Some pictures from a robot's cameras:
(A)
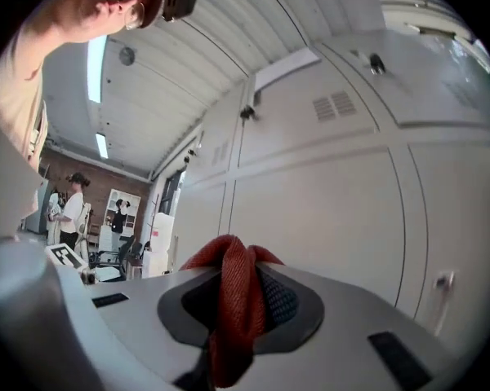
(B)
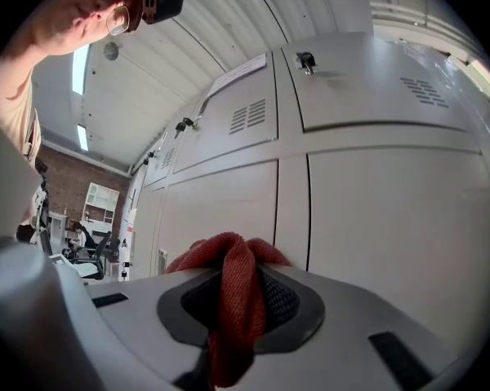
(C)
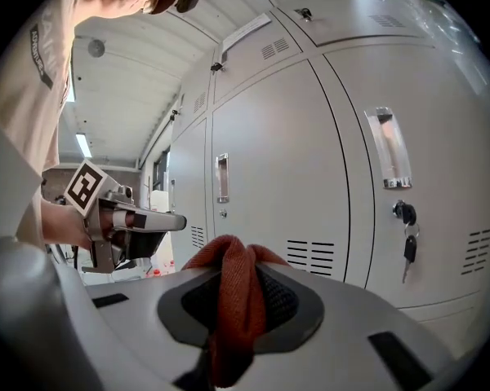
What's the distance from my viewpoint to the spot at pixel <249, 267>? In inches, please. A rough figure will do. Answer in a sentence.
From the viewpoint of this photo, the spot at pixel <249, 267> is 3 in away.

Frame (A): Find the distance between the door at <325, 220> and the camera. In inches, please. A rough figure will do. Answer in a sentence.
The distance from the camera to the door at <325, 220> is 5 in.

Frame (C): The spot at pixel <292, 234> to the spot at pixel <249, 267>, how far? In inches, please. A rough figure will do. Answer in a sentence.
Measured point to point, the spot at pixel <292, 234> and the spot at pixel <249, 267> are 5 in apart.

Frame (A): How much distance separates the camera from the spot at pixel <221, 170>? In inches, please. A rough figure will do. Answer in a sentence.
In camera coordinates, the spot at pixel <221, 170> has a depth of 12 in.

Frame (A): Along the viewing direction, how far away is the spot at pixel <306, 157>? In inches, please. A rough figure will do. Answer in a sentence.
The distance from the camera to the spot at pixel <306, 157> comes out to 7 in.

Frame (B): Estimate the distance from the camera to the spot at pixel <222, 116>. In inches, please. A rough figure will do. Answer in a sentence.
The spot at pixel <222, 116> has a depth from the camera of 9 in.

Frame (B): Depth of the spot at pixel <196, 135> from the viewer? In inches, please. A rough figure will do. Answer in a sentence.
The photo places the spot at pixel <196, 135> at a depth of 11 in.

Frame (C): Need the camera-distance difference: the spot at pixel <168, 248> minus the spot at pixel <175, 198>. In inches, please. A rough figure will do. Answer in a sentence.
The front-to-back separation from the spot at pixel <175, 198> back to the spot at pixel <168, 248> is 33 in.

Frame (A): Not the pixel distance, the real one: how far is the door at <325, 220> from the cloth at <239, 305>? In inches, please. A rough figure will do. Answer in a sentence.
The Euclidean distance from the door at <325, 220> to the cloth at <239, 305> measures 5 in.

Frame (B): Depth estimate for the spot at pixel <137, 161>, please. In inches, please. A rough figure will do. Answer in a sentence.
The spot at pixel <137, 161> lies at roughly 119 in from the camera.

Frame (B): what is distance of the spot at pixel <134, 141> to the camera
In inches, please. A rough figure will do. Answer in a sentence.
The photo places the spot at pixel <134, 141> at a depth of 87 in.

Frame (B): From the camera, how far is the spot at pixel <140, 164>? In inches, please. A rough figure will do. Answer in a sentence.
From the lens, the spot at pixel <140, 164> is about 112 in away.

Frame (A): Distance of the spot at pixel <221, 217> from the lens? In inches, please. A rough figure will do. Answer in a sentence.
The spot at pixel <221, 217> lies at roughly 10 in from the camera.

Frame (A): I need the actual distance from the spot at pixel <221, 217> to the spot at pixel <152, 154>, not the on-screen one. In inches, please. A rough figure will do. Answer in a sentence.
Between the spot at pixel <221, 217> and the spot at pixel <152, 154>, the distance is 143 in.

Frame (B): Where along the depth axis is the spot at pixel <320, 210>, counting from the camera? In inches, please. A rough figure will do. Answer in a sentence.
Looking through the camera, the spot at pixel <320, 210> is about 4 in away.

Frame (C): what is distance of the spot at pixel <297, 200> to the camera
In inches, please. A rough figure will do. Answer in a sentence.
Along the camera's viewing axis, the spot at pixel <297, 200> is 7 in out.

